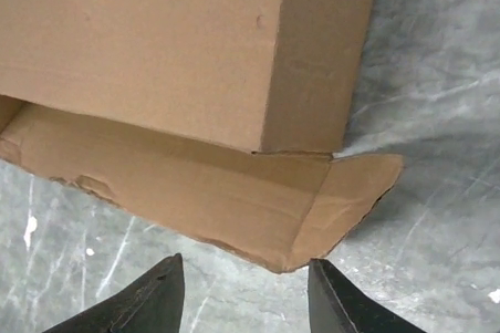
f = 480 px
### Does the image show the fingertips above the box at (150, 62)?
no

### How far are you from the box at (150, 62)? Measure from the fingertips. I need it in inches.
3.8

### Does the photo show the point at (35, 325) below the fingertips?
yes

